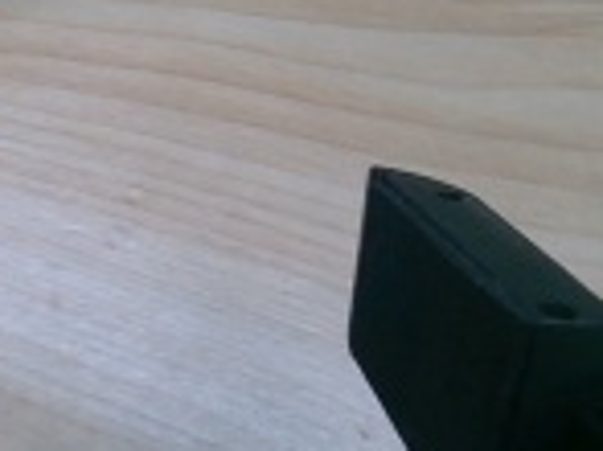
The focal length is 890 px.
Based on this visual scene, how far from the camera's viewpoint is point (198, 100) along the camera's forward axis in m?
0.184

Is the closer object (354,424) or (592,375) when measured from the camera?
(592,375)

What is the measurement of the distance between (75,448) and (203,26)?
10.0 cm

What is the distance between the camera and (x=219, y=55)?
7.55 inches

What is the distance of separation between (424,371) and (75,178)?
0.095 meters

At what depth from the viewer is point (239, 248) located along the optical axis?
16.4 cm

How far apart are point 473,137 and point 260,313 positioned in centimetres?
6.0

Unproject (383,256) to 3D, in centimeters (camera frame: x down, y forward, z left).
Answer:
(0.3, 10.1, -0.8)

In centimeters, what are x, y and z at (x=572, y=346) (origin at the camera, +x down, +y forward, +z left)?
(1.0, 7.8, -2.1)

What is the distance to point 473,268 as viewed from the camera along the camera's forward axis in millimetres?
86

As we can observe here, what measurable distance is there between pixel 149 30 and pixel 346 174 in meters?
0.055

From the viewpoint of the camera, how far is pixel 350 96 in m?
0.189

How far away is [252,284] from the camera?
0.524 feet

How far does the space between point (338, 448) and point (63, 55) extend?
0.328ft

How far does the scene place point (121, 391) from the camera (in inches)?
5.68

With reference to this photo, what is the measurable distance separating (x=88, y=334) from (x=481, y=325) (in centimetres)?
8.4

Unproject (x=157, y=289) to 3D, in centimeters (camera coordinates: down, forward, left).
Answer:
(1.1, 15.6, 2.5)

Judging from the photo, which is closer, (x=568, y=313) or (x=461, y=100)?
(x=568, y=313)

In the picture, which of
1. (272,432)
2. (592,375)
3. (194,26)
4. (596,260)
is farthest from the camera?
(194,26)

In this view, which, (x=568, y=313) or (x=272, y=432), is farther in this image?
(x=272, y=432)

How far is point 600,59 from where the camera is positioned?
20.5 cm

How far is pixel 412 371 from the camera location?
9.6 centimetres

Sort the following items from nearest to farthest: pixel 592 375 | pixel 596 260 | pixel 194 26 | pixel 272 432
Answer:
pixel 592 375
pixel 272 432
pixel 596 260
pixel 194 26
